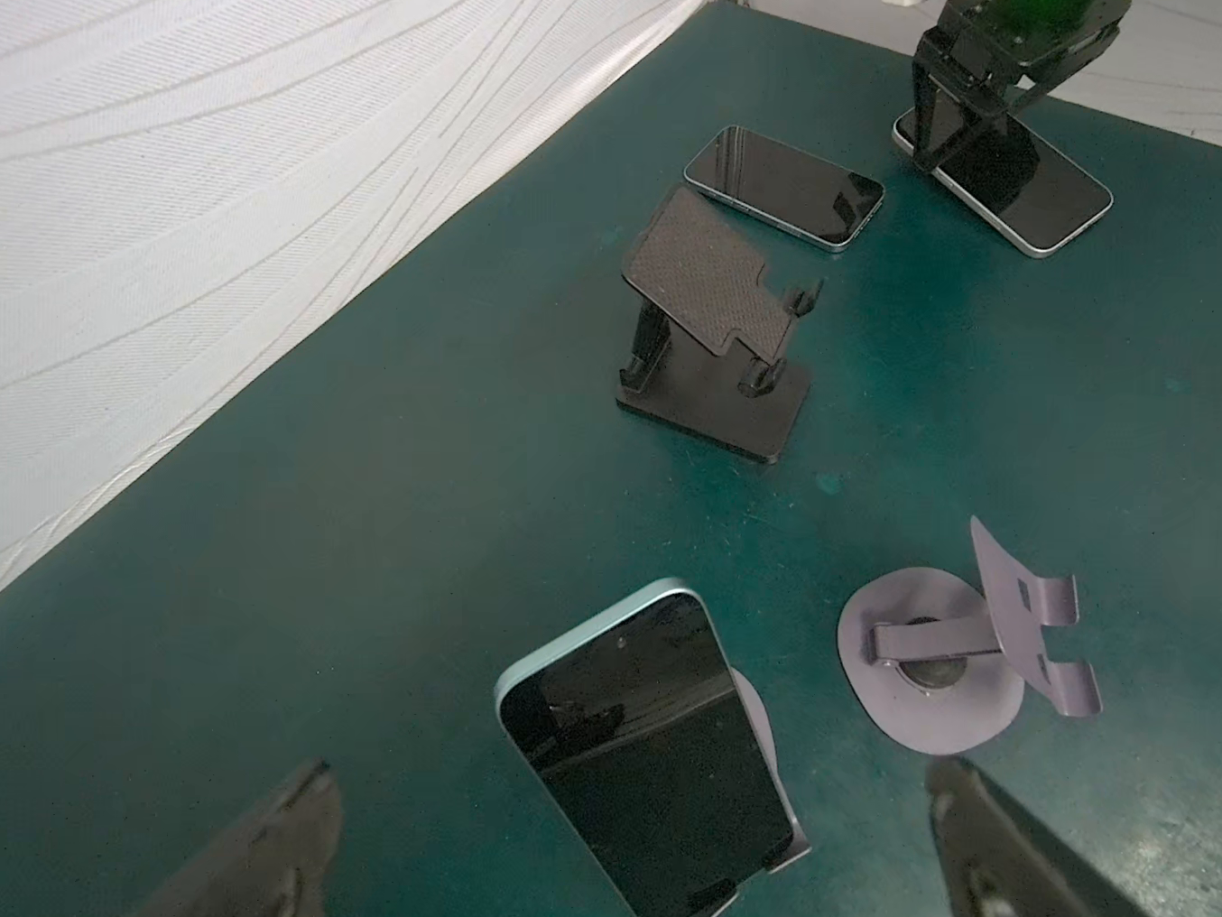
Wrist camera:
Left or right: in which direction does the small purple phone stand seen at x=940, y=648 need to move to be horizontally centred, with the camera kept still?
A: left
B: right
A
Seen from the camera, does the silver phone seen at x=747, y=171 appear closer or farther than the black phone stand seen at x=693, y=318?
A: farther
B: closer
A
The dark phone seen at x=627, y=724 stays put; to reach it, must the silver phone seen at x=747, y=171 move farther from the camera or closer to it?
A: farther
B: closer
B
